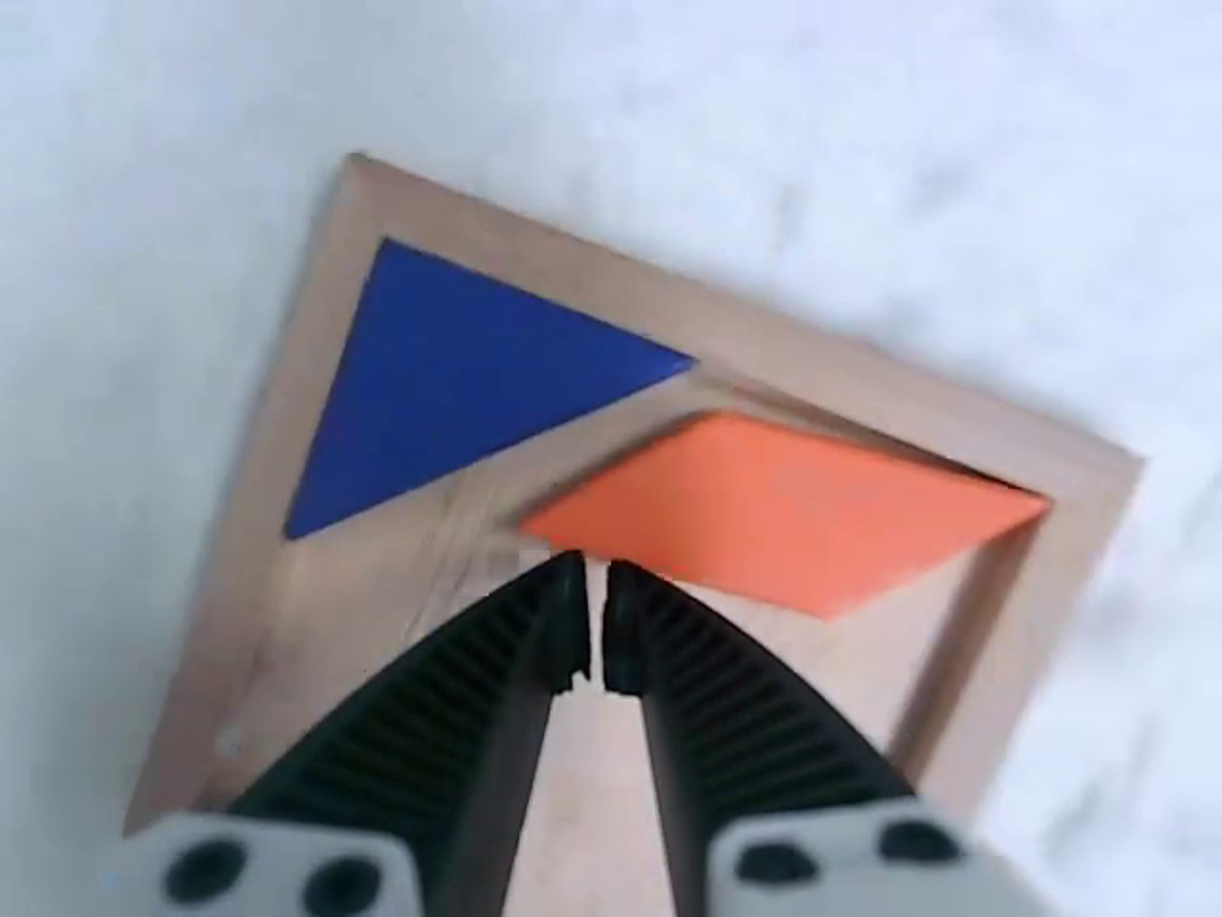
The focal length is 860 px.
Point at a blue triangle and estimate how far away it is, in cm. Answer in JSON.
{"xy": [449, 373], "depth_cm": 14.1}
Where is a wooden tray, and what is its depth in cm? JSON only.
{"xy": [1070, 526], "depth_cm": 14.0}
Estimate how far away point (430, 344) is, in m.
0.140
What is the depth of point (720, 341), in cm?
13.9
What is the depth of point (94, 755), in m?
0.157
